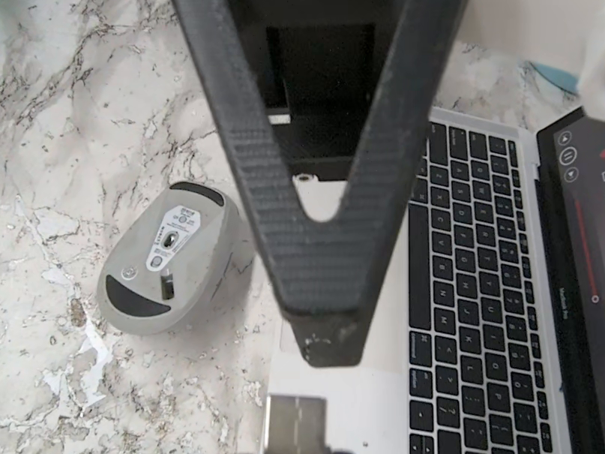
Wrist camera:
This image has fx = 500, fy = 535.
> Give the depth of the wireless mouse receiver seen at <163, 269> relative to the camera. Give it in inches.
11.7 inches
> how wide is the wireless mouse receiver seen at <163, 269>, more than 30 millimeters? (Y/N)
Y
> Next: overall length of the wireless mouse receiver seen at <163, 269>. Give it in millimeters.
98 millimeters
